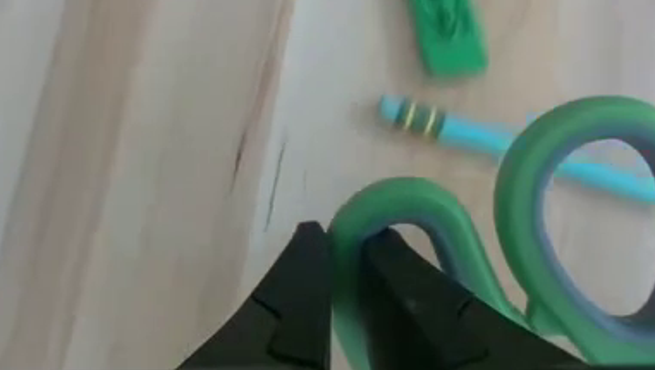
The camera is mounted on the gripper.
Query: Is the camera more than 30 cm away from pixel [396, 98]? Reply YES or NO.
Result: NO
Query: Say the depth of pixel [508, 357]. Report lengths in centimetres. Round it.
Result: 6 cm
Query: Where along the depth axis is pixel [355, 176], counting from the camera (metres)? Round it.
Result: 0.18 m
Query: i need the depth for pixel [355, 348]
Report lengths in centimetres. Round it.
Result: 11 cm
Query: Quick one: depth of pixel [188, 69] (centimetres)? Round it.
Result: 17 cm
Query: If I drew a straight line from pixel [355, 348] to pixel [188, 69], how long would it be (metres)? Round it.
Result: 0.11 m
